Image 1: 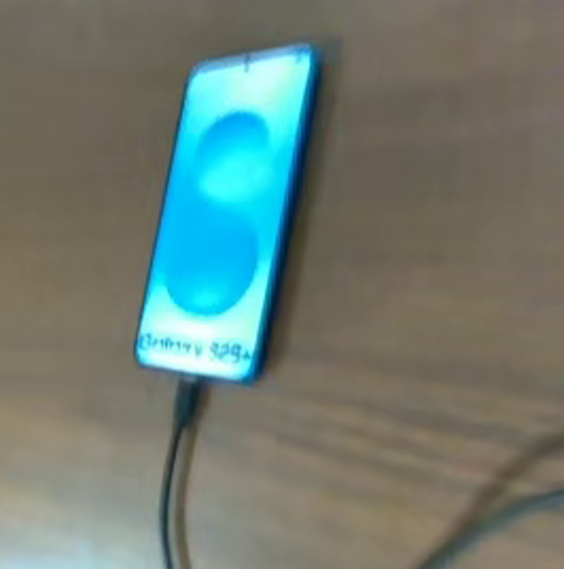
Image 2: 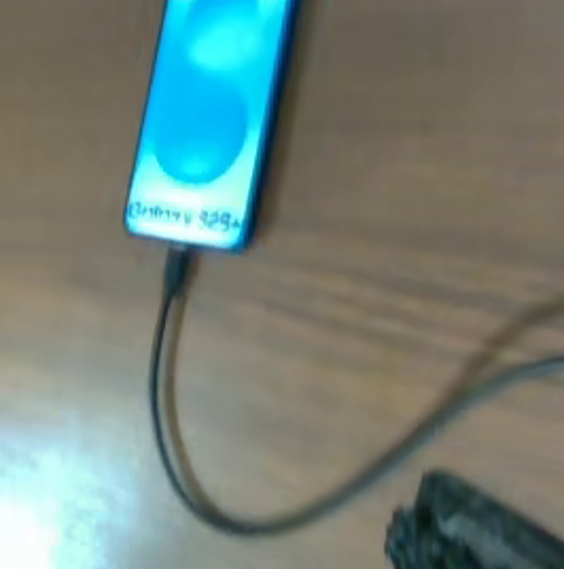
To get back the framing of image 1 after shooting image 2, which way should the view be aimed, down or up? up
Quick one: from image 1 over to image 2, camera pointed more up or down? down
